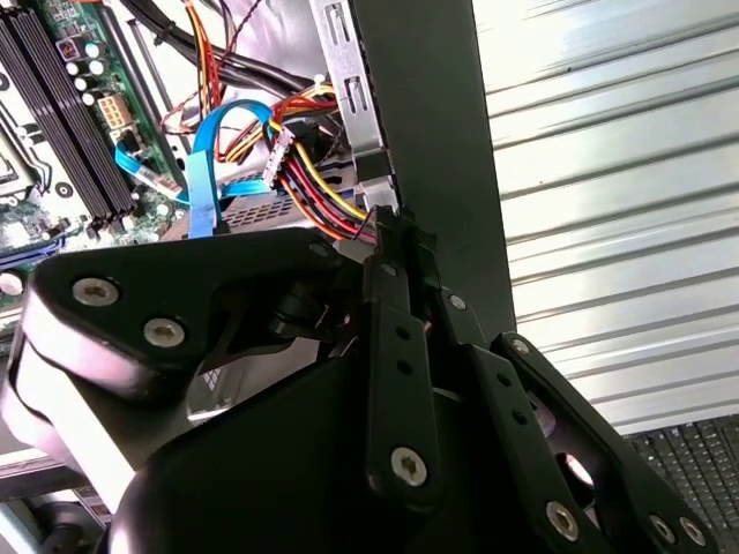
Question: Where along the depth axis is the point at (489, 313), counting from the camera, in millimetres? Just the number.
Answer: 196

Question: Which is closer to the camera if you compare the point at (469, 130) and the point at (409, 448)?
Answer: point at (409, 448)

Question: Find the real distance, not the image one, between the point at (469, 130) and the point at (277, 82). In millimetres, please. Just the number.
Answer: 134

